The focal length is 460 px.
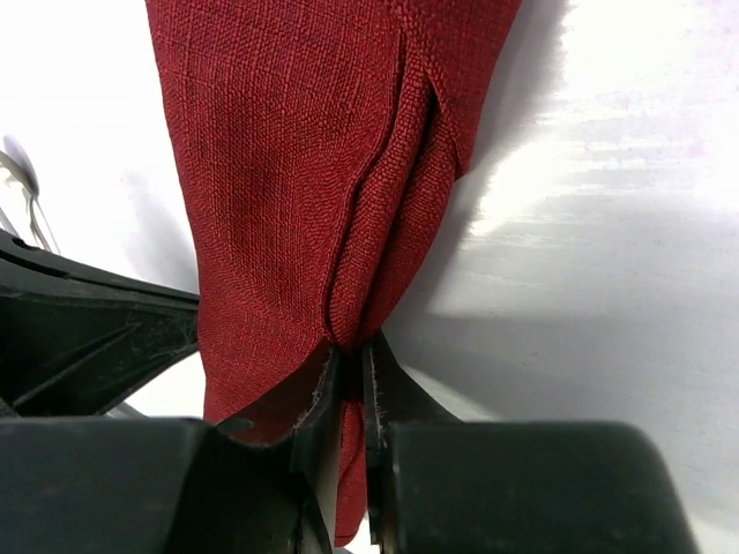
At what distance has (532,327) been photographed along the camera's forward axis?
0.112m

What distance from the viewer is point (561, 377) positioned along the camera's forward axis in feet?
0.370

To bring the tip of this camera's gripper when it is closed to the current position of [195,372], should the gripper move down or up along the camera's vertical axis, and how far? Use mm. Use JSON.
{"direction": "down", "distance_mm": 33}

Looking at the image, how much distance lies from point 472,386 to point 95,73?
197 millimetres

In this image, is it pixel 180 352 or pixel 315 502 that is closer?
pixel 315 502

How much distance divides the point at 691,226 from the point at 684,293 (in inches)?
0.54

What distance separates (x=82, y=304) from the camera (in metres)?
0.165

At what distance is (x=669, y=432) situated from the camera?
0.332 ft

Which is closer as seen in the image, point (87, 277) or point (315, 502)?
point (315, 502)

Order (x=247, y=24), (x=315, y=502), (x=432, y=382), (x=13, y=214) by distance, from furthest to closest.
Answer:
(x=13, y=214) > (x=432, y=382) > (x=247, y=24) > (x=315, y=502)

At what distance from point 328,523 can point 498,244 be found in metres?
0.070

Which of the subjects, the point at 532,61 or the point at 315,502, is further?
the point at 532,61

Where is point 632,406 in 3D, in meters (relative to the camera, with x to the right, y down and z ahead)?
(0.060, 0.029, 0.104)

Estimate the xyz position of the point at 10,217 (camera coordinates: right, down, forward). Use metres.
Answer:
(-0.285, -0.050, 0.357)

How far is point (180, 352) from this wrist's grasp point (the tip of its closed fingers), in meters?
0.092

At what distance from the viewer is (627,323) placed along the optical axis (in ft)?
0.318

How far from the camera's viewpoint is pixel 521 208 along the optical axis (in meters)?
0.101

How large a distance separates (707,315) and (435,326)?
64 mm

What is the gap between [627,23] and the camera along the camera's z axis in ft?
0.251

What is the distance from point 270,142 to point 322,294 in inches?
1.67

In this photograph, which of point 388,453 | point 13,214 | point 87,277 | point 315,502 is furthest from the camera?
point 13,214

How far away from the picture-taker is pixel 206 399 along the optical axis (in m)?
0.197

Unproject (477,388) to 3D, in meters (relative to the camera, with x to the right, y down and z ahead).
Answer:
(0.030, 0.031, 0.131)

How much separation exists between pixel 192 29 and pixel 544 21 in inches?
3.40

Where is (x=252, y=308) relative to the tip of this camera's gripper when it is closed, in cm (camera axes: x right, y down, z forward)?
(-3.4, -1.0, 0.0)

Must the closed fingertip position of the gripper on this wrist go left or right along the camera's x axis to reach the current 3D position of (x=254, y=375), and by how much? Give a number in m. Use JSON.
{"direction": "left", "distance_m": 0.036}

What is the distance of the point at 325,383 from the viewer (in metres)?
0.096
